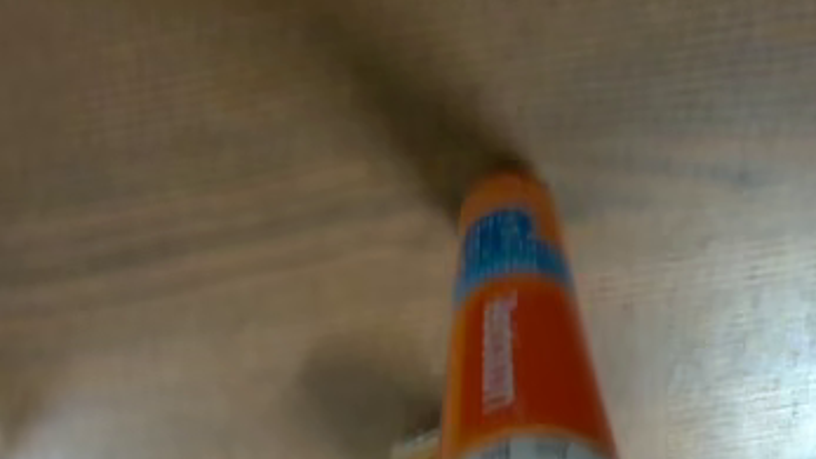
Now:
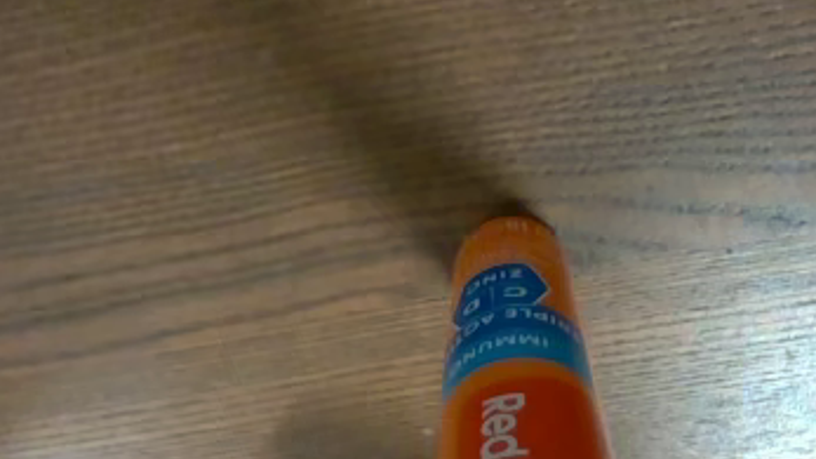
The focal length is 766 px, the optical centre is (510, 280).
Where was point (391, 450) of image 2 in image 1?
[403, 388]
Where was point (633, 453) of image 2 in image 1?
[617, 390]
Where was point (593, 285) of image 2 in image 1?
[581, 237]
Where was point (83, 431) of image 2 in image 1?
[131, 370]
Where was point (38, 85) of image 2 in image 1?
[100, 62]
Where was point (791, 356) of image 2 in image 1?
[756, 302]
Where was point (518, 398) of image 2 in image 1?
[511, 301]
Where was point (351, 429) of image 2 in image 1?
[368, 368]
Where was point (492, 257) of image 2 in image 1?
[491, 205]
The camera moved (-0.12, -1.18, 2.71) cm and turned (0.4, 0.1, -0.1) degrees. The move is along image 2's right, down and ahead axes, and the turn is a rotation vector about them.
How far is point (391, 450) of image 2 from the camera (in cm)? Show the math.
Match in image 1: (403, 388)
Lens distortion: small
Corrected for the turn = (403, 388) rotated by (-0.4, -0.1, 0.1) degrees = (401, 393)
Disparity in y = 393 - 450 = -57 px
Pixels from centre = 393 - 280 = 113 px
Depth = (focal length * move down - pixels from centre * move ahead) / disparity = (766 * (-1.18) - 113 * 2.71) / (-57) = (-903.88 - 306.23) / (-57) = -1210.11 / (-57) = 21.2 cm
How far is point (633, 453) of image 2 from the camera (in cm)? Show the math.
Match in image 1: (617, 390)
Lens distortion: small
Corrected for the turn = (617, 390) rotated by (-0.4, -0.1, 0.1) degrees = (616, 396)
Disparity in y = 396 - 453 = -57 px
Pixels from centre = 396 - 280 = 116 px
Depth = (focal length * move down - pixels from centre * move ahead) / disparity = (766 * (-1.18) - 116 * 2.71) / (-57) = (-903.88 - 314.36) / (-57) = -1218.24 / (-57) = 21.4 cm
